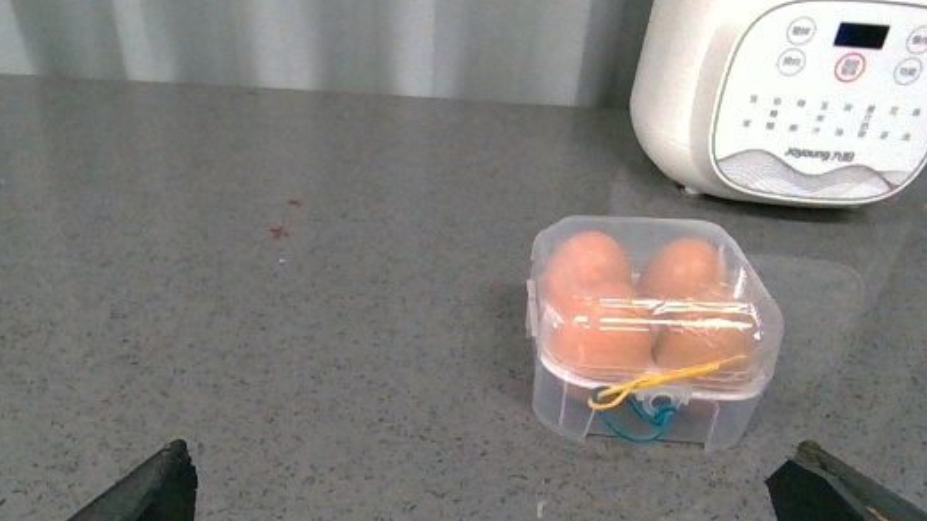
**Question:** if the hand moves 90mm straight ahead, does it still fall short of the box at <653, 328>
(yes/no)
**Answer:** Yes

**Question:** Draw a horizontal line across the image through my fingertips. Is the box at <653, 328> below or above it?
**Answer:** Above

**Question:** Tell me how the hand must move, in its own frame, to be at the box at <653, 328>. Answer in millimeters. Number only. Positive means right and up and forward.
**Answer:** 87, -79, 172

